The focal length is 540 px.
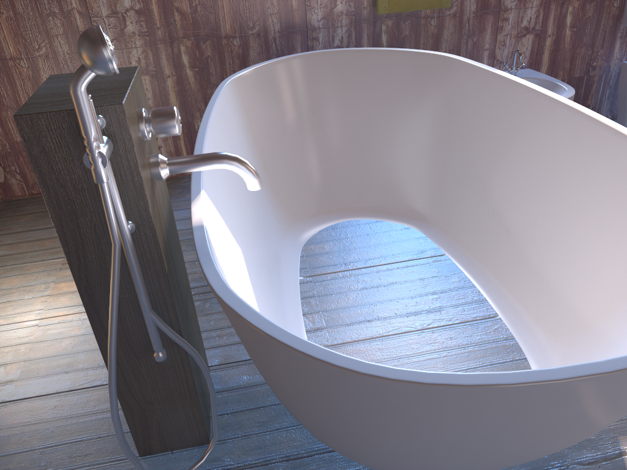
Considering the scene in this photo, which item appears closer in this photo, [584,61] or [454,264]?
[454,264]

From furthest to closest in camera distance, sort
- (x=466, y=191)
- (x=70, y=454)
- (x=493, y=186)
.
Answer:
(x=466, y=191)
(x=493, y=186)
(x=70, y=454)

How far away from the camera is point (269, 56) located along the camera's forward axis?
8.90 ft

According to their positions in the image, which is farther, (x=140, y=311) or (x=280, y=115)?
(x=280, y=115)

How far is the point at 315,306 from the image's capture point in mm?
1941

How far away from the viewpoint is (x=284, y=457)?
56.2 inches

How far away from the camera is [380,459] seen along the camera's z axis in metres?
1.10

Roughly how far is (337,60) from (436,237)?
90 centimetres

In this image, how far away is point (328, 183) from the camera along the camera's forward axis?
97.6 inches

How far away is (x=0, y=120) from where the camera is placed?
2666 mm

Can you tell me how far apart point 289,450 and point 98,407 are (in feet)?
1.97

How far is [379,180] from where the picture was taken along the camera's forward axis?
2.47m

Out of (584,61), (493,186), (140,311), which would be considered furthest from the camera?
(584,61)

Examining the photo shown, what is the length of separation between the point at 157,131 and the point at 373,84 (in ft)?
4.95

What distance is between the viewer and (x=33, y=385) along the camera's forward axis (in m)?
1.70

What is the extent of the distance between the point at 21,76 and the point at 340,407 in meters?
2.42

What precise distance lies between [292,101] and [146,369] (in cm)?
145

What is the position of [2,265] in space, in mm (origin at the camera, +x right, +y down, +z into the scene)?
(-1317, 128, 2301)

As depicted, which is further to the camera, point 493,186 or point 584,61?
point 584,61

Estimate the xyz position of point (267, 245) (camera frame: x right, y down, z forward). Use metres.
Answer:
(-0.17, 0.04, 2.05)

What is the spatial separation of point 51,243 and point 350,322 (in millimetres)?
1439

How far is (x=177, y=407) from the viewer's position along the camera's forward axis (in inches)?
54.5

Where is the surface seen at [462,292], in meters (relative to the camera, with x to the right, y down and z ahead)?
(0.54, 0.21, 1.96)
